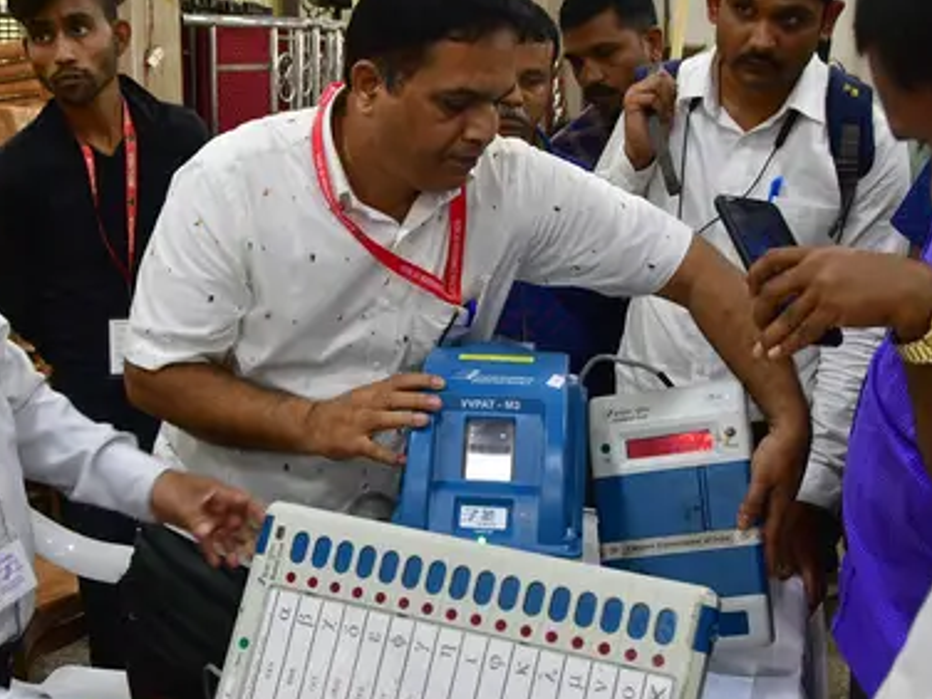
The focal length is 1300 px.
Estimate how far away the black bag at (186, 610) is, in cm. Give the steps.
Edge pixels: (174, 531), (175, 674)
True size ≈ 16.8 cm
Apparent size = √((175 − 174)² + (674 − 531)²) = 143 px
Distance = focal length × true size / apparent size = 1300 × 16.8 / 143 = 152.7 cm
